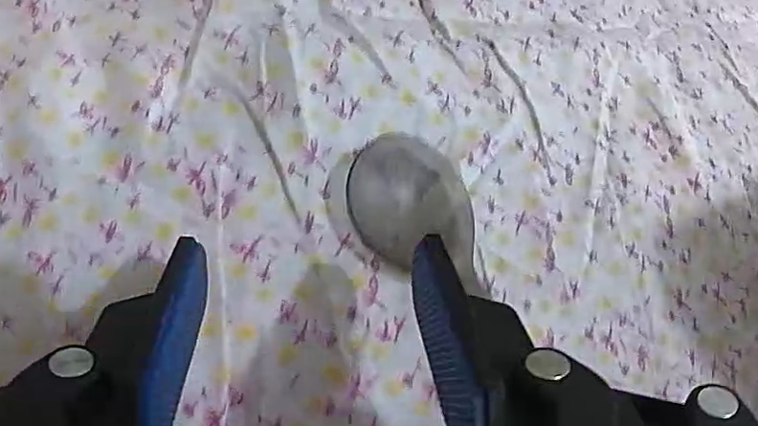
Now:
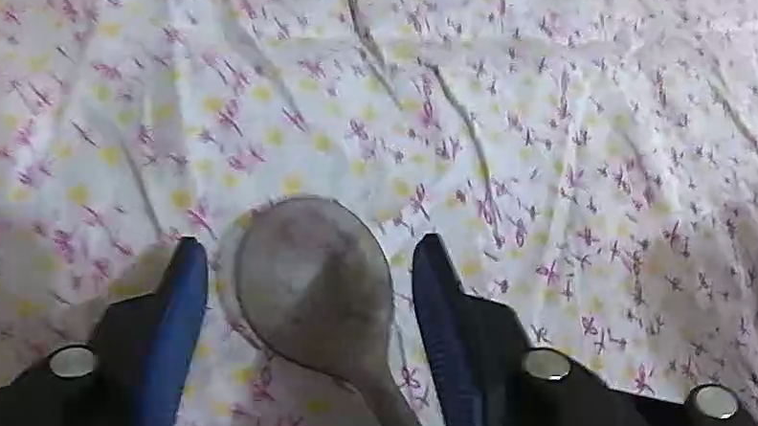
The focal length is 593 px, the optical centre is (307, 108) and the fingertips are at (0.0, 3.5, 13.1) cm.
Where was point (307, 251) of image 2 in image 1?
[400, 182]
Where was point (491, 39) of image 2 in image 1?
[533, 22]
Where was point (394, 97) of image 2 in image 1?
[460, 65]
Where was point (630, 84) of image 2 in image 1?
[651, 62]
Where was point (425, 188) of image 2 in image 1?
[490, 135]
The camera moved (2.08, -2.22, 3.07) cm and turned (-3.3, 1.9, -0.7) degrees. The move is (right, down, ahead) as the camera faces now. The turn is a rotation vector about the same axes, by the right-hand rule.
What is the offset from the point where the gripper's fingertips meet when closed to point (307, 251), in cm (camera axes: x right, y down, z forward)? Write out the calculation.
In image 1: (400, 182)
Lens distortion: small
With the camera's turn undone = (400, 182) rotated by (3.3, -1.9, 0.7) degrees = (379, 148)
Disparity in y = 148 − 251 = -103 px
Pixels from centre = 148 − 108 = 40 px
Depth = (focal length × move down − pixels from centre × move ahead) / disparity = (593 × (-2.22) − 40 × 3.07) / (-103) = (-1316.46 − 122.8) / (-103) = -1439.26 / (-103) = 14.0 cm
Right of the camera = (x − centre x) × depth / focal length = (307 − 307) × 14.0 / 593 = 0.0 cm
Down from the camera = (y − centre y) × depth / focal length = (251 − 108) × 14.0 / 593 = 3.4 cm
From the fingertips = (right, down, depth) − fingertips = (0.0, 3.4, 14.0) − (0.0, 3.5, 13.1) = (0.0, -0.1, 0.9) cm
If I closed now, would that point be between the fingertips? maybe
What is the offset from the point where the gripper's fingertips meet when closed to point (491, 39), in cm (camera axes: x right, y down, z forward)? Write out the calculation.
In image 1: (533, 22)
Lens distortion: small
With the camera's turn undone = (533, 22) rotated by (3.3, -1.9, 0.7) degrees = (514, -9)
Disparity in y = -9 − 39 = -48 px
Pixels from centre = -9 − 108 = -117 px
Depth = (focal length × move down − pixels from centre × move ahead) / disparity = (593 × (-2.22) − (-117) × 3.07) / (-48) = (-1316.46 − (-359.19)) / (-48) = -957.27 / (-48) = 19.9 cm
Right of the camera ≈ 6.5 cm
Down from the camera ≈ -2.4 cm
From the fingertips = (right, down, depth) − fingertips = (6.5, -2.4, 19.9) − (0.0, 3.5, 13.1) = (6.5, -5.9, 6.8) cm
If I closed now, would that point be between the fingertips? no
